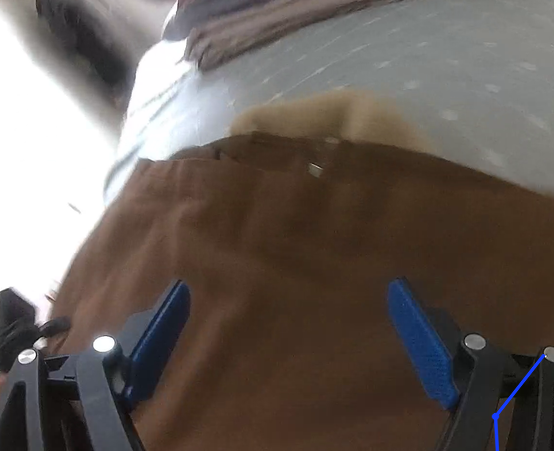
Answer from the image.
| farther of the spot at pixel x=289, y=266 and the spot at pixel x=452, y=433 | the spot at pixel x=289, y=266 |
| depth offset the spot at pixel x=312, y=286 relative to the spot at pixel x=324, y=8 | -22.5 centimetres |
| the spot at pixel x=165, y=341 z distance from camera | 9.2 centimetres |
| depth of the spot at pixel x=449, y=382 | 6.2 centimetres |
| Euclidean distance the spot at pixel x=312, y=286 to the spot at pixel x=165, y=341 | 14.4 centimetres |
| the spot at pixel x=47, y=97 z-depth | 123.6 centimetres |
